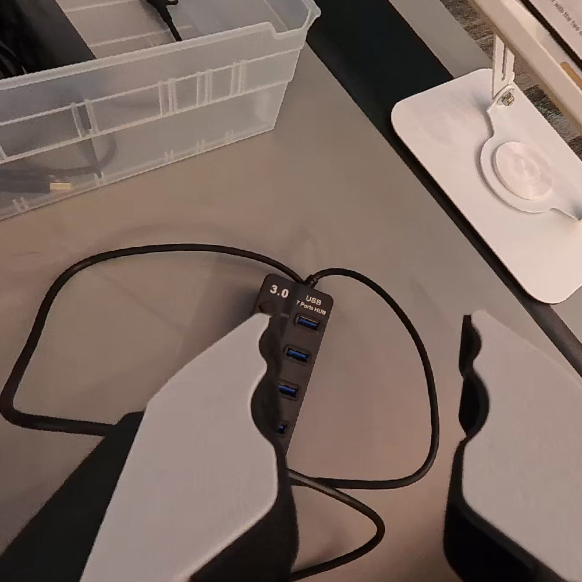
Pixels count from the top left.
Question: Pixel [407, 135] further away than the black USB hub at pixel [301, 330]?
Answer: yes

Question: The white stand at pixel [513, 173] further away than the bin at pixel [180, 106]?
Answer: yes

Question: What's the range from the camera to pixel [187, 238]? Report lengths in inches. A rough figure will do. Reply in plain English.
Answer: From the lens, pixel [187, 238] is about 13 in away.

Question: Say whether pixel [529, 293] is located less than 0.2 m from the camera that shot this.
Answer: no

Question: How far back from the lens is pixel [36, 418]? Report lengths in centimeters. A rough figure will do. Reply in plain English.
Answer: The distance between the lens and pixel [36, 418] is 27 cm.

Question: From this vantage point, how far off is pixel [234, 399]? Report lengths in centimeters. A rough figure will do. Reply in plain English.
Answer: The estimated depth of pixel [234, 399] from the camera is 10 cm.

